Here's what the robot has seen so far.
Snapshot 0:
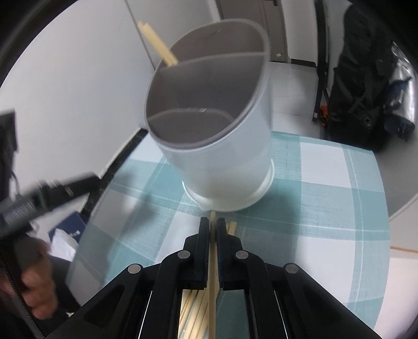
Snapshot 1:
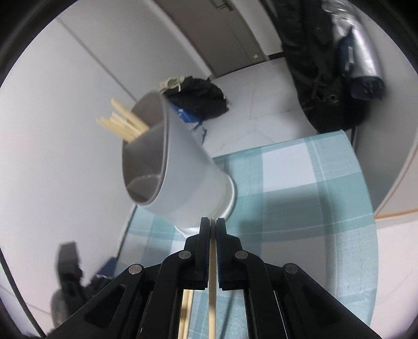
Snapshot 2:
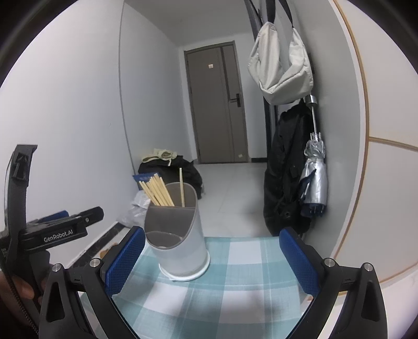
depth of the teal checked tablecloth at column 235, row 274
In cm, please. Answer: 28.8 centimeters
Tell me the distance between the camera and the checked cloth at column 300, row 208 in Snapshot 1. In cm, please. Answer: 17.0 centimeters
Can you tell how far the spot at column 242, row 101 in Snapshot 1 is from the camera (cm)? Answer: 127.7 centimeters
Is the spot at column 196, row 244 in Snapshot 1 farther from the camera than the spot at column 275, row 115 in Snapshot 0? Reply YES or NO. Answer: NO
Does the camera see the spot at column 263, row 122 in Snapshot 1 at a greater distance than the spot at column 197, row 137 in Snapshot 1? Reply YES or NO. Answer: NO
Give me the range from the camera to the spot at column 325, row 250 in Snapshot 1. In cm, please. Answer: 12.6 centimeters
